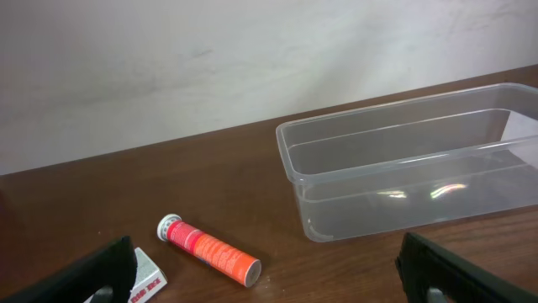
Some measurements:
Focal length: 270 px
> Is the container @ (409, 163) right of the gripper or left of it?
Right.
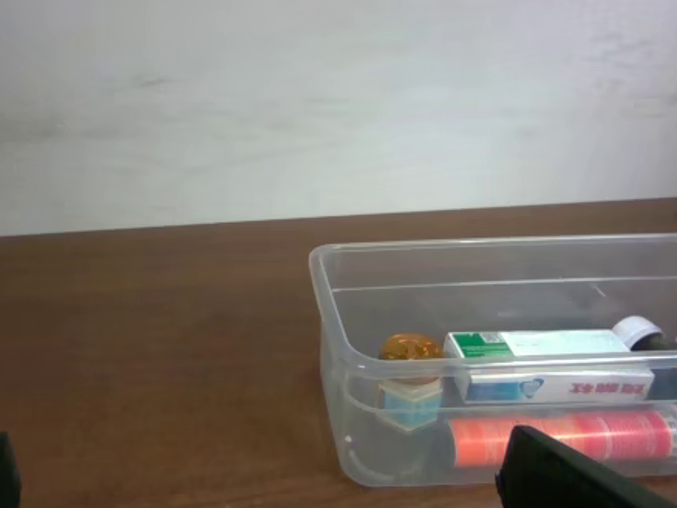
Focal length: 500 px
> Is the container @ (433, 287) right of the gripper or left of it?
Right.
